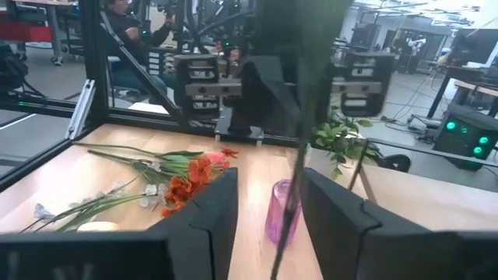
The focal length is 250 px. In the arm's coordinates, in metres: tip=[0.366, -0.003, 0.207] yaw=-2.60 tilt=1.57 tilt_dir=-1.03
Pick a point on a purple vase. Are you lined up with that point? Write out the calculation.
Purple vase: pixel (281, 187)
Where the gripper would land, going straight down: below the picture
Error right in the picture ≈ 0.055 m
Error up in the picture ≈ 0.221 m
Picture right, in the arm's axes = (cos(yaw), sin(yaw)) = (cos(-2.60), sin(-2.60)) = (-0.857, -0.516)
Picture up, in the arm's axes = (-sin(yaw), cos(yaw)) = (0.516, -0.857)
Move = error right * picture right + error up * picture up = 0.055 * (-0.857, -0.516) + 0.221 * (0.516, -0.857) = (0.067, -0.218) m
Goal = tip + move = (0.366, -0.003) + (0.067, -0.218) = (0.433, -0.221) m
Length of the move = sqrt(0.067^2 + (-0.218)^2) = 0.228 m
Lined up (within 0.02 m)? 0.228 >= 0.02, so no
